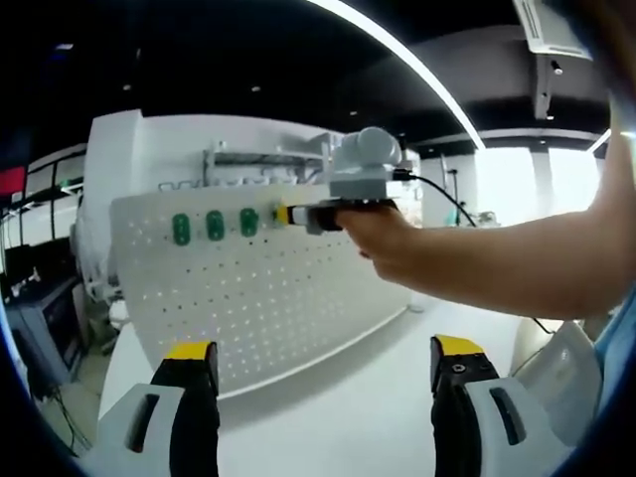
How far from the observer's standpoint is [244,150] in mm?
2094

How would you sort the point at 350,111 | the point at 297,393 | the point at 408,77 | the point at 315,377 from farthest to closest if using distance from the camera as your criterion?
the point at 350,111
the point at 408,77
the point at 315,377
the point at 297,393

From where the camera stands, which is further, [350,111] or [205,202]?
[350,111]

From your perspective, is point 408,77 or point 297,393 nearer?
point 297,393

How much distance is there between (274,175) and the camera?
286.7 cm

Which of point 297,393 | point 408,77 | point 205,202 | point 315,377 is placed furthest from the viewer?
point 408,77

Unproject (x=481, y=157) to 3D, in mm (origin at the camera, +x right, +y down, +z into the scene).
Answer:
(4072, -2151, 3882)

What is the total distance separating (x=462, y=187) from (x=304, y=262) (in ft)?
18.525

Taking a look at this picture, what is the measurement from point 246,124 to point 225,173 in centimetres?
81.1

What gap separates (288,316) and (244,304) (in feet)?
0.291

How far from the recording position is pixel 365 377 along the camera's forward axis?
35.3cm

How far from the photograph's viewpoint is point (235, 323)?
30.3 cm

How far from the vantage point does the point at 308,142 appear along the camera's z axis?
10.061ft

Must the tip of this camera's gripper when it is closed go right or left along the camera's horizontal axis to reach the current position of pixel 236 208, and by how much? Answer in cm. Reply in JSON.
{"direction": "left", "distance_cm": 12.3}

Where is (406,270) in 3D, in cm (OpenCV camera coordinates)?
(7.8, 2.6, 17.9)

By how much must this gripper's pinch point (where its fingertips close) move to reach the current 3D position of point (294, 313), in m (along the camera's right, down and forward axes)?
(-0.046, 0.080, 0.247)

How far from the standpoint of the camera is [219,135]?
2339mm

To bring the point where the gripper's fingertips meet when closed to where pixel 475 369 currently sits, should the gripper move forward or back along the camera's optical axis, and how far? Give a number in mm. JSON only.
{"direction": "back", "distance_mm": 63}

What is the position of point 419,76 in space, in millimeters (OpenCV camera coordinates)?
(1250, -2099, 1823)

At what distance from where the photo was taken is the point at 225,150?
1.936 meters

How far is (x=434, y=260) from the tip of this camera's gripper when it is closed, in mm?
113

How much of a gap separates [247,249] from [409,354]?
408 mm

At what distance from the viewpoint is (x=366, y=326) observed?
0.505 m

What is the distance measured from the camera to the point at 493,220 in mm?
2749

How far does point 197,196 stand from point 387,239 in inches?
9.90

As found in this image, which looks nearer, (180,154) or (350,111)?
(180,154)

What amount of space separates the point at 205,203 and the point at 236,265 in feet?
0.341
